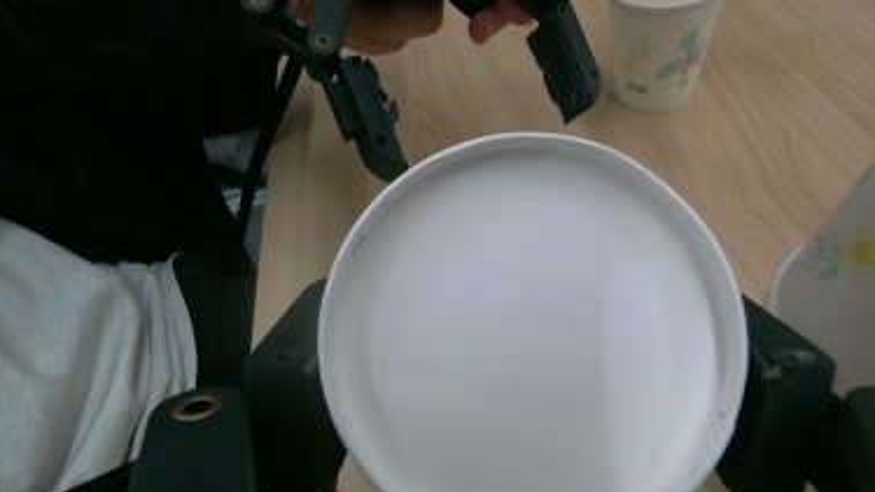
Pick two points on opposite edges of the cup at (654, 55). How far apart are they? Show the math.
True size ~ 5.5 cm
Endpoints: (612, 55), (703, 55)
Apparent size = 703 - 612 = 91 px
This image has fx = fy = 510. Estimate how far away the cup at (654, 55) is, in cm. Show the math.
Depth = focal length * true size / apparent size = 510 * 5.5 / 91 = 30.8 cm
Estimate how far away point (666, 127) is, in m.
0.338
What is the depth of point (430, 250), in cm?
7.5
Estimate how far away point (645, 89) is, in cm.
33.1
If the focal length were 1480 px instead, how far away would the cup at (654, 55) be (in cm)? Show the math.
Depth = focal length * true size / apparent size = 1480 * 5.5 / 91 = 89.5 cm
